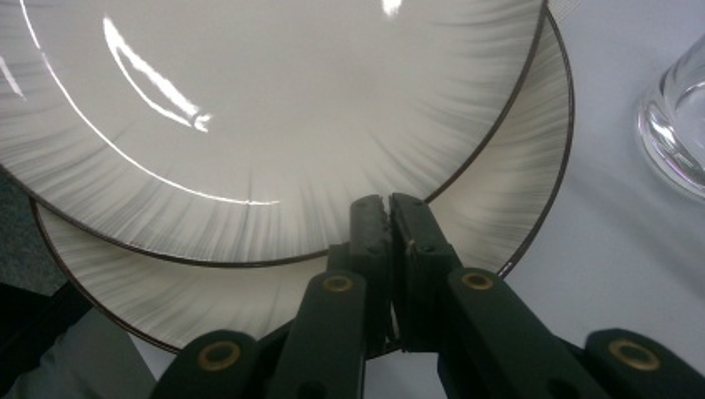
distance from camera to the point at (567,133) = 11.9 cm
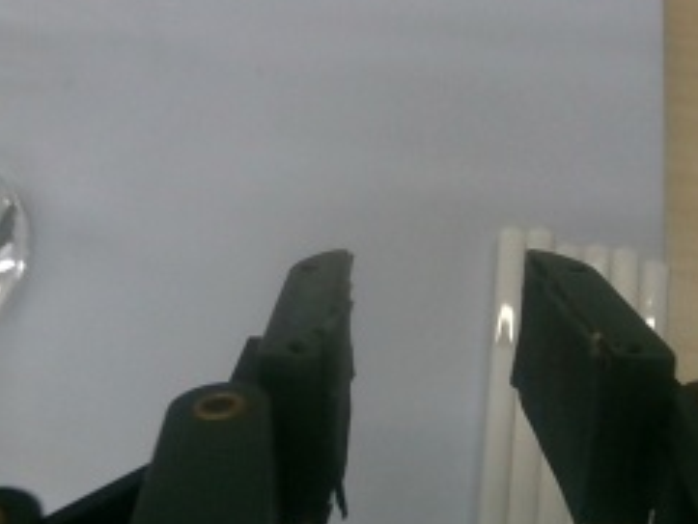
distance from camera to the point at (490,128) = 19.3 cm
